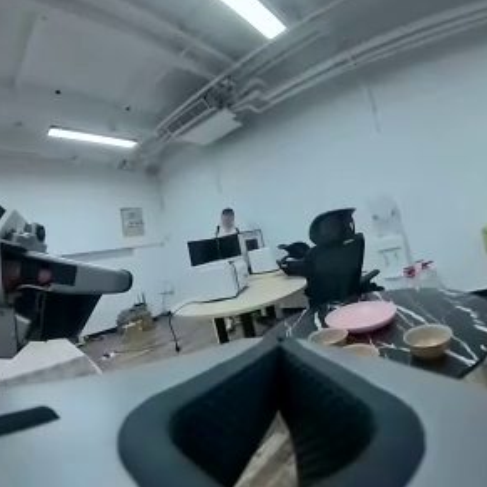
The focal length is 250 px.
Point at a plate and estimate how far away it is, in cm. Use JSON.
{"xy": [360, 318], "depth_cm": 84.3}
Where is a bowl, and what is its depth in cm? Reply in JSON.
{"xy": [427, 338], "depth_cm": 54.2}
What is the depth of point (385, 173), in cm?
267.7
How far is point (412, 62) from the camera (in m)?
2.434
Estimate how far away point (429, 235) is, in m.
2.429
